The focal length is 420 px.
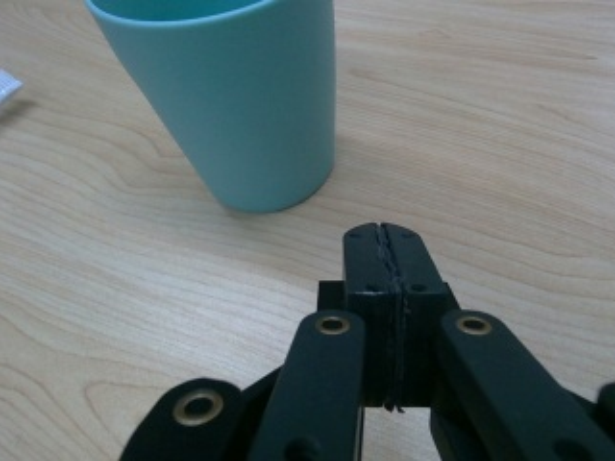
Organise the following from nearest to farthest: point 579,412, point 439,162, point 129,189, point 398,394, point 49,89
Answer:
point 579,412, point 398,394, point 439,162, point 129,189, point 49,89

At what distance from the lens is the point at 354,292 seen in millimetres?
78

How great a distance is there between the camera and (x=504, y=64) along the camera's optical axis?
25.1 centimetres

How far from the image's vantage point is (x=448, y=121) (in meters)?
0.23

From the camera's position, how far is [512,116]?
0.735ft

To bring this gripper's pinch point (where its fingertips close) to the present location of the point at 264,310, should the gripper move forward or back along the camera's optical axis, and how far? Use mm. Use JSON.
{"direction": "forward", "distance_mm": 67}

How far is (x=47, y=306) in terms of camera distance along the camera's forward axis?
196 millimetres

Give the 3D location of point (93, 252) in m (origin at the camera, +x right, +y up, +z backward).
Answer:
(-0.103, -0.011, -0.211)

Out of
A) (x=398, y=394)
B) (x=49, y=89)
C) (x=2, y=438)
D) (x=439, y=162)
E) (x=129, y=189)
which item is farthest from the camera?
(x=49, y=89)

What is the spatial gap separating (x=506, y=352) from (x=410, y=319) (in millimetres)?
19

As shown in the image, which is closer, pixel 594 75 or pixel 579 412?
pixel 579 412

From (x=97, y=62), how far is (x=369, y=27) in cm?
20.0

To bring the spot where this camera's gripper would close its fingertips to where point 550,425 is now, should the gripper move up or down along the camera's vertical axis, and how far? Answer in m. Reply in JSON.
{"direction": "down", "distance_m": 0.017}

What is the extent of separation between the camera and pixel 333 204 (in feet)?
0.68

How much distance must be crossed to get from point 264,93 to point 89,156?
153 millimetres

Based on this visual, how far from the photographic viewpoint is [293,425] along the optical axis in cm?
5.1

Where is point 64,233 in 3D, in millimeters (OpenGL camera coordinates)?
(-122, -1, -221)

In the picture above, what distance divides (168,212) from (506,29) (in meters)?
0.25

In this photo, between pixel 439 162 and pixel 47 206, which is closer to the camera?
pixel 439 162

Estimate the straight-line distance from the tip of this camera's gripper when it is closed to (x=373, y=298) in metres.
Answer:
0.03

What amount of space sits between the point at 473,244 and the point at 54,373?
0.18 meters

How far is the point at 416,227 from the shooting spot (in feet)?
0.62

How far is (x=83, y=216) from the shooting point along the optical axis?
0.23m

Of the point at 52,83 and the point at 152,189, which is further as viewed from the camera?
the point at 52,83

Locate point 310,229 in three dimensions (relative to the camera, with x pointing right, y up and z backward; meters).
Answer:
(0.002, 0.000, -0.199)

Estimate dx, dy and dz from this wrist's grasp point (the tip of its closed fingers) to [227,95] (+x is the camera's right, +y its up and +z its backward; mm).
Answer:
(-46, 53, -35)

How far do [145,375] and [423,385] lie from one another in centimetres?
12.8
